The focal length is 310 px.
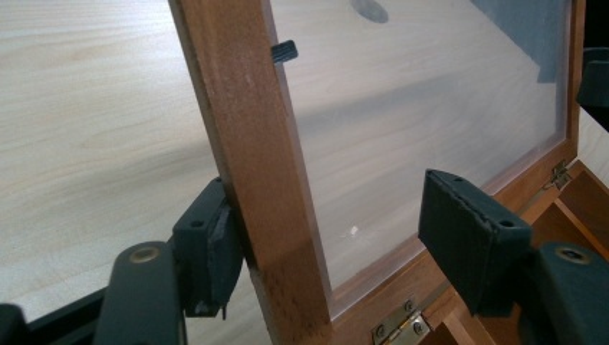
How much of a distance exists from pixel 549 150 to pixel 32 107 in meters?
0.308

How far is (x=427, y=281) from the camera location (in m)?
0.115

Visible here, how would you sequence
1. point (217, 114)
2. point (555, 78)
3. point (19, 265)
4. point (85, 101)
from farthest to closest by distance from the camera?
1. point (555, 78)
2. point (85, 101)
3. point (19, 265)
4. point (217, 114)

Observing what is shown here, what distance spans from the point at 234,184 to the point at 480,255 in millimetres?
55

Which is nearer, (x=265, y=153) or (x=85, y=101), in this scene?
(x=265, y=153)

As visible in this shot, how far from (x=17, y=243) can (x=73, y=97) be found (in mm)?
82

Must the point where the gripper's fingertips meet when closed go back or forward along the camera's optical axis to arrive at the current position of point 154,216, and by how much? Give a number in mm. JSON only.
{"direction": "forward", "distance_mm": 40}

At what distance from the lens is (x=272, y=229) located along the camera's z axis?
2.93 inches

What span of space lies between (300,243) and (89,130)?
0.146 metres

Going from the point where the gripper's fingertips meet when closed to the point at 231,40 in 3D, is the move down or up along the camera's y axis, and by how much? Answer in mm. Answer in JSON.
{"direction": "up", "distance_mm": 35}

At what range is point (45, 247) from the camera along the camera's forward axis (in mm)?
131

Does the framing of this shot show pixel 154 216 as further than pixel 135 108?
No

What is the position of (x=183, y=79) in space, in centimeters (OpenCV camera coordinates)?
(-7.9, -6.1, 20.3)

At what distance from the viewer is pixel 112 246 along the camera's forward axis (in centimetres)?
14.0

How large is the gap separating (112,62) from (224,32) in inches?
6.58

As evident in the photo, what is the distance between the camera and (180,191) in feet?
0.538

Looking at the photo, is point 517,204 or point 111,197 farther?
point 517,204

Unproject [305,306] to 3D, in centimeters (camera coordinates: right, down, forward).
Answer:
(0.0, 3.7, 8.6)

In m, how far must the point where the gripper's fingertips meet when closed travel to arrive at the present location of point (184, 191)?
0.089

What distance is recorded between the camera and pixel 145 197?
0.512 feet

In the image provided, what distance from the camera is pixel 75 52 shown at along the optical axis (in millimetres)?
185

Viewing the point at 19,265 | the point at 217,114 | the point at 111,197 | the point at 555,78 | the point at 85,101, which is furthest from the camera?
the point at 555,78

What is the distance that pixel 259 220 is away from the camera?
7.2 cm

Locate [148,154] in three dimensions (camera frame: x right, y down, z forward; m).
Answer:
(-0.085, -0.010, 0.168)

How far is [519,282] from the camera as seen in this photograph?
63 millimetres

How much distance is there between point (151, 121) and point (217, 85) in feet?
0.443

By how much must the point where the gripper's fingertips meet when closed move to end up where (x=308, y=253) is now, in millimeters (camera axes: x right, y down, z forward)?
(-9, 14, -30)
